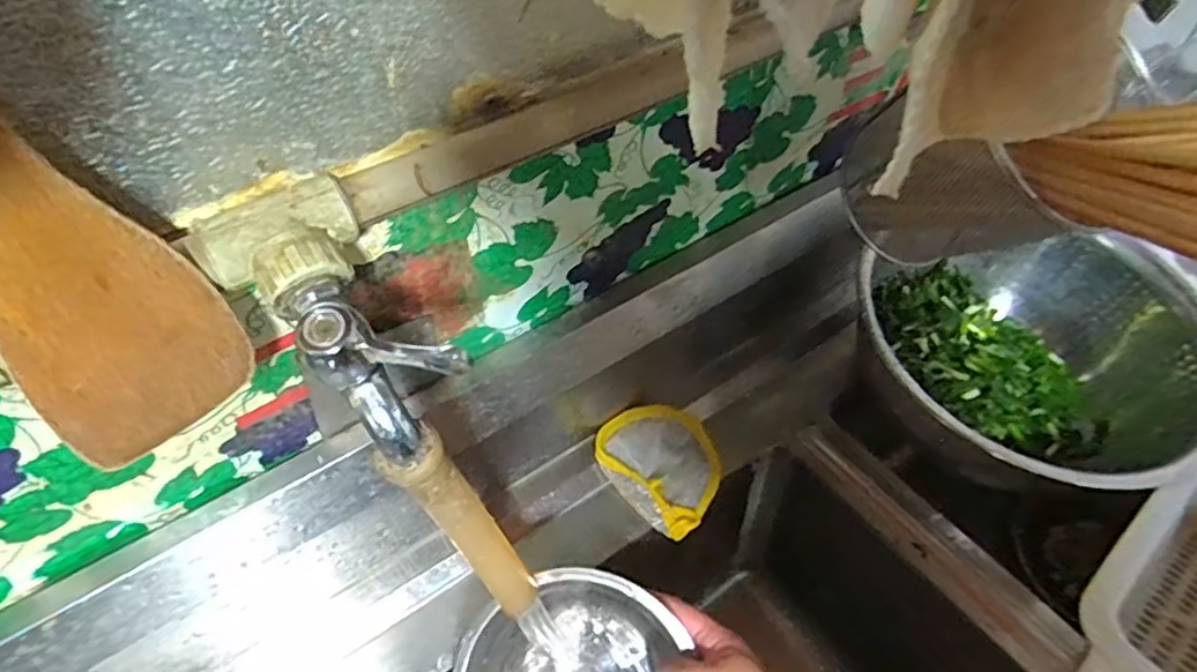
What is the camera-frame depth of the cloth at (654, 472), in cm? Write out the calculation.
Edges: (603, 424), (701, 522)
Physical size parallel to the image plane ≈ 11.1 cm
Apparent size = √((701 − 603)² + (522 − 424)²) = 139 px
Focal length ≈ 710 px
Depth = focal length × physical size / apparent size = 710 × 11.1 / 139 = 56.7 cm
